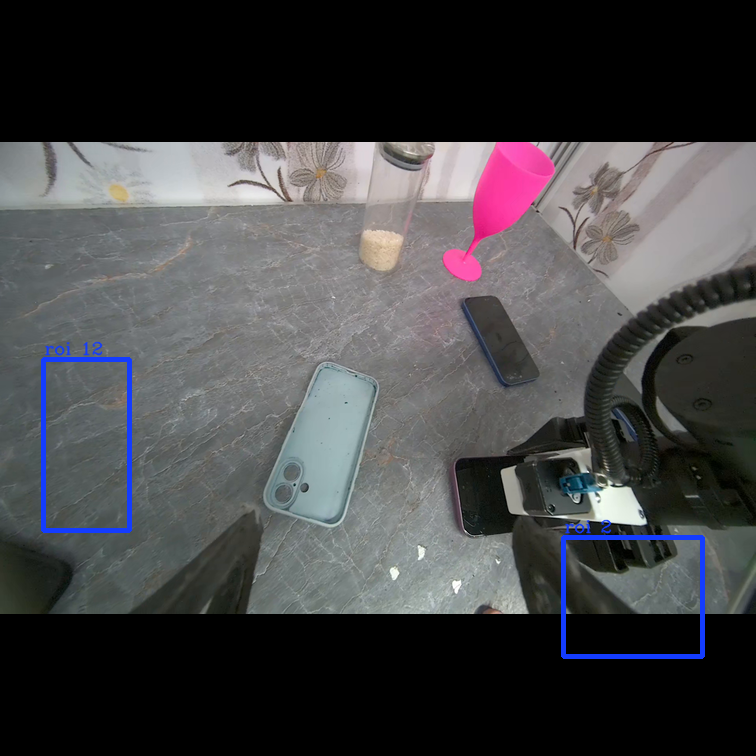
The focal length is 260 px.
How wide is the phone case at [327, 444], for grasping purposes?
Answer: About 79 mm.
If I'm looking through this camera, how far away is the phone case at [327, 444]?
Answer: Roughly 270 mm.
